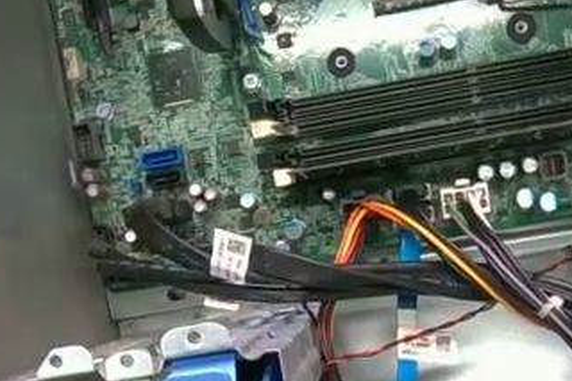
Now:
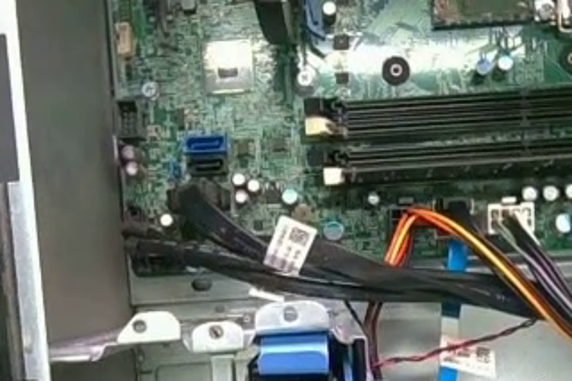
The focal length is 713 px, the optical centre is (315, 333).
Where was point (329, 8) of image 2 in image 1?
[265, 8]
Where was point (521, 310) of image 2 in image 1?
[474, 295]
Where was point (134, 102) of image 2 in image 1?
[88, 125]
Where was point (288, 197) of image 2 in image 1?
[246, 201]
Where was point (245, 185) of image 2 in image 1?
[202, 194]
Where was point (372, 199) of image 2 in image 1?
[327, 195]
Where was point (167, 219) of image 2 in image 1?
[131, 235]
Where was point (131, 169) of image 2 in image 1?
[91, 190]
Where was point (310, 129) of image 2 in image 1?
[257, 133]
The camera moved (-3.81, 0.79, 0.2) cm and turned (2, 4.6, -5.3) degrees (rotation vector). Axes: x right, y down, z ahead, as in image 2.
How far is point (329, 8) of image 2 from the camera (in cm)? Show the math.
Match in image 1: (265, 8)
Lens distortion: small
With the camera's turn undone = (265, 8) rotated by (-2, -4.6, 5.3) degrees = (237, 30)
Disparity in x = 237 − 329 = -92 px
Pixels from centre = 237 − 315 = -78 px
Depth = (focal length × move right − pixels from centre × move ahead) ÷ disparity = (713 × (-3.81) − (-78) × 0.2) ÷ (-92) = (-2716.53 − (-15.6)) ÷ (-92) = -2700.93 ÷ (-92) = 29.4 cm
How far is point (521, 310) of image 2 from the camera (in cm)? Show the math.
Match in image 1: (474, 295)
Lens distortion: small
With the camera's turn undone = (474, 295) rotated by (-2, -4.6, 5.3) degrees = (416, 332)
Disparity in x = 416 − 521 = -105 px
Pixels from centre = 416 − 315 = 101 px
Depth = (focal length × move right − pixels from centre × move ahead) ÷ disparity = (713 × (-3.81) − 101 × 0.2) ÷ (-105) = (-2716.53 − 20.2) ÷ (-105) = -2736.73 ÷ (-105) = 26.1 cm
